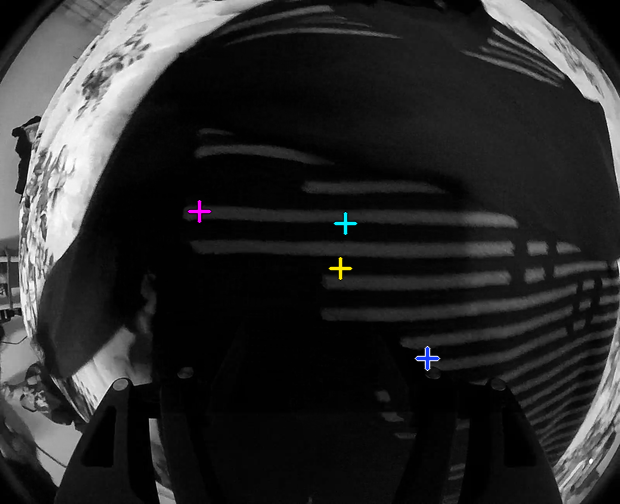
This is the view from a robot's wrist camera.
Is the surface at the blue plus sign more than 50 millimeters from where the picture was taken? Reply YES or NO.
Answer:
YES
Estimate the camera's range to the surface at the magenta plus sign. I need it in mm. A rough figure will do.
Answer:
roughly 118 millimeters
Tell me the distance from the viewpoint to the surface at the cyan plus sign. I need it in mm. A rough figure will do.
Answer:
roughly 116 millimeters
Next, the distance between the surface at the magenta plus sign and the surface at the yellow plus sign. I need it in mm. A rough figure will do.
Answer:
roughly 79 millimeters
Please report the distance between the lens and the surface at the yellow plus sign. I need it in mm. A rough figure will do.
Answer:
roughly 115 millimeters
